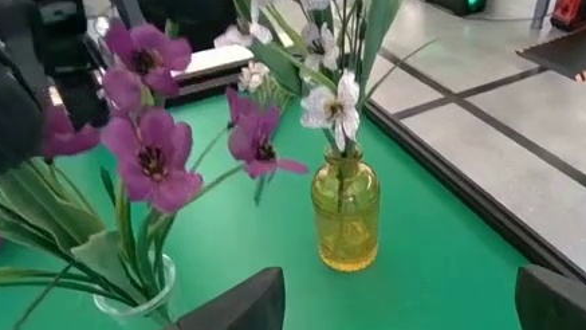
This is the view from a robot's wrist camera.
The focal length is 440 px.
[INFO] the yellow vase left-right offset relative to the gripper: left 2 centimeters
[INFO] the yellow vase offset from the gripper tips along pointing direction: 27 centimeters
